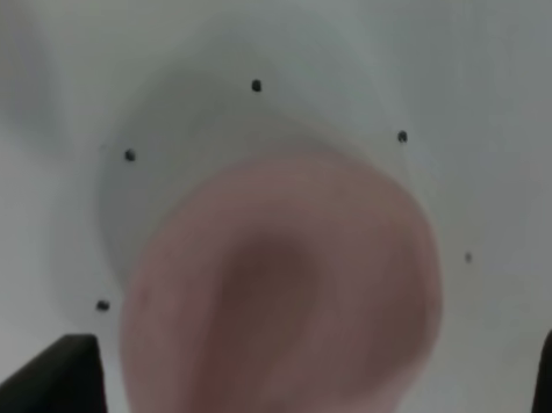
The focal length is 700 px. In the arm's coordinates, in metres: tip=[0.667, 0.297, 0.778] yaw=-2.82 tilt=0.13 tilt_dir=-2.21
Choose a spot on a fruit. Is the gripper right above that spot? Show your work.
Fruit: at (279, 318)
Going straight down, the gripper lands at: (295, 278)
Gap right in the image ≈ -0.004 m
Gap up in the image ≈ -0.009 m
Image right, in the arm's axes = (cos(yaw), sin(yaw)) = (cos(-2.82), sin(-2.82)) = (-0.949, -0.316)
Image up, in the arm's axes = (-sin(yaw), cos(yaw)) = (0.316, -0.949)
Move = gap right * image right + gap up * image up = -0.004 * (-0.949, -0.316) + (-0.009) * (0.316, -0.949) = (0.001, 0.010) m
Goal = tip + move = (0.667, 0.297) + (0.001, 0.010) = (0.668, 0.307) m
Length of the move = sqrt(0.001^2 + 0.010^2) = 0.010 m
Lined up (within 0.02 m)? 0.010 < 0.02, so yes
